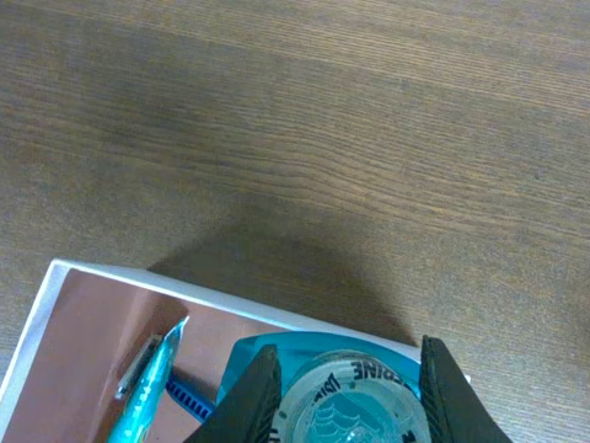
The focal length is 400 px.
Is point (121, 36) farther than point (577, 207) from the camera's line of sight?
Yes

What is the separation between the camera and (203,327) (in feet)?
0.87

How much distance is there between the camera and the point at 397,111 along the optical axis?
28.7 centimetres

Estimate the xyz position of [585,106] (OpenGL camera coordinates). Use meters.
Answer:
(0.219, 0.086, -0.279)

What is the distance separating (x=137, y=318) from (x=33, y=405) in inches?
3.12

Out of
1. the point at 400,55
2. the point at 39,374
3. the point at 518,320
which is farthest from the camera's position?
the point at 400,55

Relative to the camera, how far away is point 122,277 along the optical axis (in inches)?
7.26

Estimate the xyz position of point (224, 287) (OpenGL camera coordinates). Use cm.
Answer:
(-4.6, -4.4, -27.2)

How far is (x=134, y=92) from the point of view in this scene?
0.30 meters

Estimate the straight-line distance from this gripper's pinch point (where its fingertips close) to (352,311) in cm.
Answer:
17.3

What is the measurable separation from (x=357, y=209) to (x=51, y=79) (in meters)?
0.24

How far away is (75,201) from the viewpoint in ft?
0.95

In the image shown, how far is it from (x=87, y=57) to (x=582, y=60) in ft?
1.23

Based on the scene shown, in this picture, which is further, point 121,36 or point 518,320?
point 121,36

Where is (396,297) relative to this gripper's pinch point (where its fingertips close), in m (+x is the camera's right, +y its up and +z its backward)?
(0.060, -0.016, -0.168)

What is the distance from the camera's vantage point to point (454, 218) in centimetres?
27.0

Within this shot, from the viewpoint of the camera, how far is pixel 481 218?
10.58 inches

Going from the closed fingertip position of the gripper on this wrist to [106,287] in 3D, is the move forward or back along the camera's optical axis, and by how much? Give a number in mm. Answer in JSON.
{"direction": "forward", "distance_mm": 125}

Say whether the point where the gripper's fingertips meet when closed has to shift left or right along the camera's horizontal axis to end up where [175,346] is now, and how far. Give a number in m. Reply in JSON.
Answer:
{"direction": "left", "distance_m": 0.083}

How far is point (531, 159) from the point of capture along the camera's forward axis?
0.27m

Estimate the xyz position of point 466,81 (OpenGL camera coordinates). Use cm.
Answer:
(12.9, 10.5, -28.8)

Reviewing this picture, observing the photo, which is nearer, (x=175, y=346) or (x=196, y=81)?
(x=175, y=346)

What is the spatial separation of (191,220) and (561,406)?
275 mm

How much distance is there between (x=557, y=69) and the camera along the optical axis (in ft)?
0.94

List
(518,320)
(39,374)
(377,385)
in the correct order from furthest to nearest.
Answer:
(518,320), (39,374), (377,385)

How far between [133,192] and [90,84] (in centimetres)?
9.1

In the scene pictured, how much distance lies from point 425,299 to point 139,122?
23.8 centimetres
